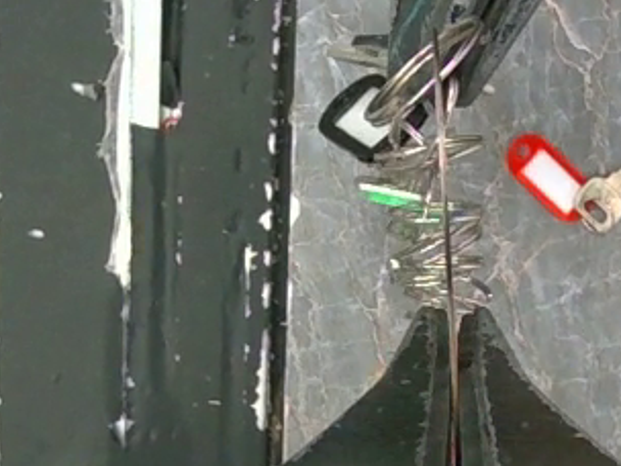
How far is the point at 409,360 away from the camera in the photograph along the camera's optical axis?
0.383 feet

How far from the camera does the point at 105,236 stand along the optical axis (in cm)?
39.1

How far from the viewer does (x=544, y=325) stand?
0.404 meters

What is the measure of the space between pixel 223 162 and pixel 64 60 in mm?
75

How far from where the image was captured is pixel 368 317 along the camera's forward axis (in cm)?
40.1

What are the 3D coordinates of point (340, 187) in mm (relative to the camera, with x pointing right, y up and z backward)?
(14, 20, -392)

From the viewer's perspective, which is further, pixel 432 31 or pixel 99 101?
pixel 99 101

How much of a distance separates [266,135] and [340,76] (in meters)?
0.041

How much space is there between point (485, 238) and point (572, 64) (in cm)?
8.8

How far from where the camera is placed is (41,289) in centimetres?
39.4

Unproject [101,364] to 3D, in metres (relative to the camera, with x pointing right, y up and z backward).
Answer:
(-0.087, -0.056, -0.400)

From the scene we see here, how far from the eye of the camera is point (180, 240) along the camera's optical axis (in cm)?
39.4

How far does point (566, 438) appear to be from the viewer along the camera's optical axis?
8.8cm

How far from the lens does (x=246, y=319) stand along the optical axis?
40.0 centimetres

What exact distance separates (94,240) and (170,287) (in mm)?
36

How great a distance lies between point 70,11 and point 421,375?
0.308 meters

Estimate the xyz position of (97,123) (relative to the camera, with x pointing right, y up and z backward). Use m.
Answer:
(-0.085, 0.045, -0.384)

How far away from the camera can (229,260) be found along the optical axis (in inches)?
15.57

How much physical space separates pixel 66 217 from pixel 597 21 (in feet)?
0.804

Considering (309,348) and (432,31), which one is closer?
(432,31)

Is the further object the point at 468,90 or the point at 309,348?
the point at 309,348
